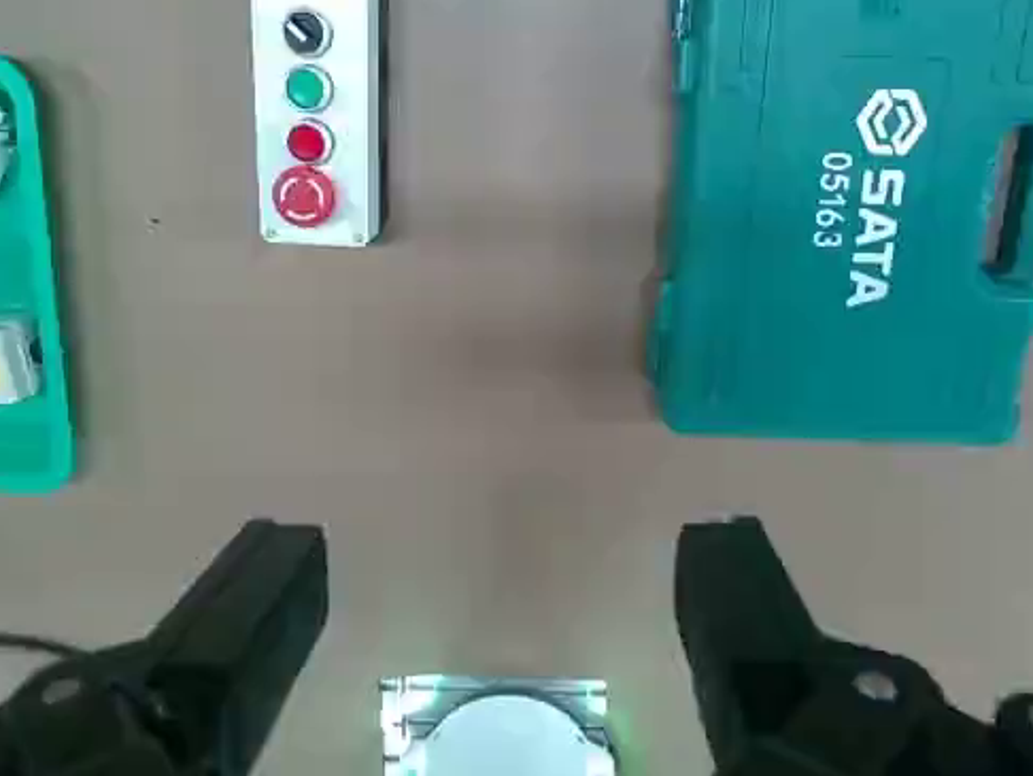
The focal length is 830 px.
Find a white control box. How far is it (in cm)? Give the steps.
Location: (313, 22)
Edge pixels: (255, 109), (378, 107)
Size in the image = sqrt((378 - 255)**2 + (109 - 107)**2) = 123 px
Actual size ~ 7.6 cm
Distance from the camera = focal length * actual size / size in the image = 830 * 7.6 / 123 = 51.3 cm
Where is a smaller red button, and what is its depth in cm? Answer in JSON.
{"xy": [309, 145], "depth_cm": 51.0}
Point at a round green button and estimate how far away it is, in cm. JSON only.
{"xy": [309, 86], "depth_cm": 50.1}
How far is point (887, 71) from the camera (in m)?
0.50
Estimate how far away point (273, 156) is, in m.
0.52
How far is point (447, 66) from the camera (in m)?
0.57
